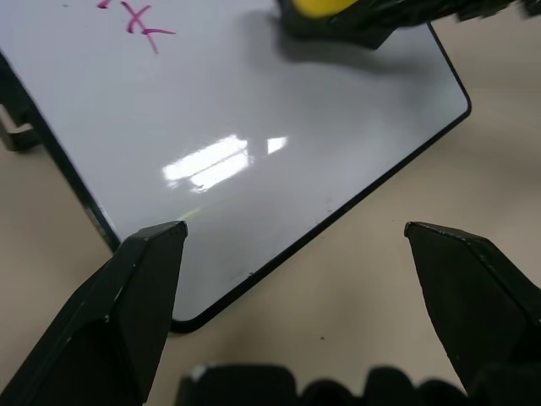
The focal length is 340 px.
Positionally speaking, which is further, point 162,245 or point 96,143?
point 96,143

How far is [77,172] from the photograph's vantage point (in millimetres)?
129

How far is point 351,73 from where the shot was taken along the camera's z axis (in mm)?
208

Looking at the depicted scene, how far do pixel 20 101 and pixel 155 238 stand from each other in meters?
0.092

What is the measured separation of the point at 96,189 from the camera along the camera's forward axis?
0.430 ft

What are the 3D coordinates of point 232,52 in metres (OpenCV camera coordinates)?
(-0.019, -0.079, 0.172)

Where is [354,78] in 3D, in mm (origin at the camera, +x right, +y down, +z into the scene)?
(53, -79, 209)

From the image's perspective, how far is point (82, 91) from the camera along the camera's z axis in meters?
0.135

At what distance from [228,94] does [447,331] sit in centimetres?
13.7

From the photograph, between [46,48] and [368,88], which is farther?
[368,88]

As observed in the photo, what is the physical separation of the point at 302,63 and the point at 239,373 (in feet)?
0.583

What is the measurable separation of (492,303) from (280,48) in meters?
0.165

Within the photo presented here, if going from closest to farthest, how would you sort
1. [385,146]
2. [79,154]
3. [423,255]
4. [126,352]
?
1. [126,352]
2. [423,255]
3. [79,154]
4. [385,146]

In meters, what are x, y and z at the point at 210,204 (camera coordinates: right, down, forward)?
(-0.027, 0.000, 0.151)

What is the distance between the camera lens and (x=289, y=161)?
175 millimetres

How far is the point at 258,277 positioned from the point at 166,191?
0.181 feet

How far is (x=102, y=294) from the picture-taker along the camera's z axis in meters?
0.061

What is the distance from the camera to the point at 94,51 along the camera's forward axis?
141 millimetres

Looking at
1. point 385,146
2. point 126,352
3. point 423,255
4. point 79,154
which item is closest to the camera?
point 126,352

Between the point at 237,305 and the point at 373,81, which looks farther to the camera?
the point at 373,81

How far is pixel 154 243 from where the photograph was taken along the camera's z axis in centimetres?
7.7

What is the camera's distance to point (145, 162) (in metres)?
0.141
